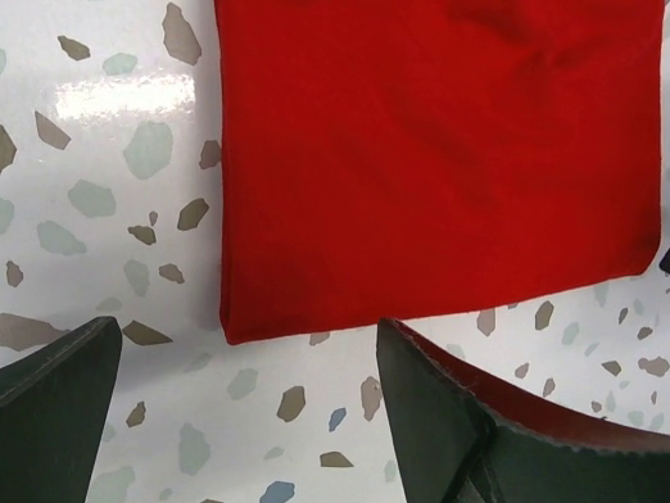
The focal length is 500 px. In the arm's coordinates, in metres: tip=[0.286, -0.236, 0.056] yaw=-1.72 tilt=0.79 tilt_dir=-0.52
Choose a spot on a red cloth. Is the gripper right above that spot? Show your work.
Red cloth: pixel (440, 96)
Where the gripper would land: (208, 296)
Gap right in the image: about 0.097 m
Gap up in the image: about 0.079 m
Image right, in the arm's axes = (cos(yaw), sin(yaw)) = (cos(-1.72), sin(-1.72)) = (-0.149, -0.989)
Image up, in the arm's axes = (-sin(yaw), cos(yaw)) = (0.989, -0.149)
Move = gap right * image right + gap up * image up = 0.097 * (-0.149, -0.989) + 0.079 * (0.989, -0.149) = (0.064, -0.108) m
Goal = tip + move = (0.286, -0.236) + (0.064, -0.108) = (0.350, -0.344) m
Distance to move = sqrt(0.064^2 + (-0.108)^2) = 0.126 m
Lined up (within 0.02 m)? 0.126 >= 0.02, so no
